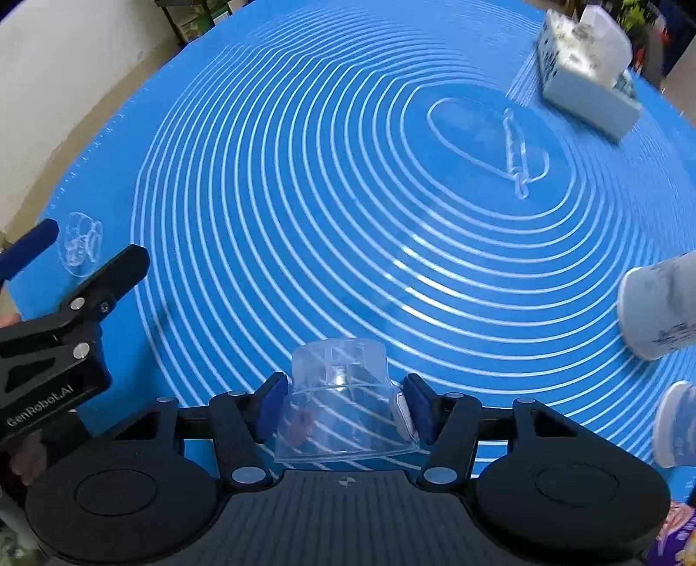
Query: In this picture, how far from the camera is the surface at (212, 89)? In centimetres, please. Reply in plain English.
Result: Depth: 22.9 centimetres.
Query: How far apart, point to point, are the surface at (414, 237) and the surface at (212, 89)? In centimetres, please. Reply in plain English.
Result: Approximately 22.9 centimetres.
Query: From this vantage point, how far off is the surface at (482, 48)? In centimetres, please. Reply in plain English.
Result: The surface at (482, 48) sits about 22.6 centimetres away.
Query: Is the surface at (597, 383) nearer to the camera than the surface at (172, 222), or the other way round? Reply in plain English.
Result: The surface at (597, 383) is in front.
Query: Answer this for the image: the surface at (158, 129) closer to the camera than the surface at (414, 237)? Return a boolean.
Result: false
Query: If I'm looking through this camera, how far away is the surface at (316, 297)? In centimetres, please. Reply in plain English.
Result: Looks like 18.5 centimetres.
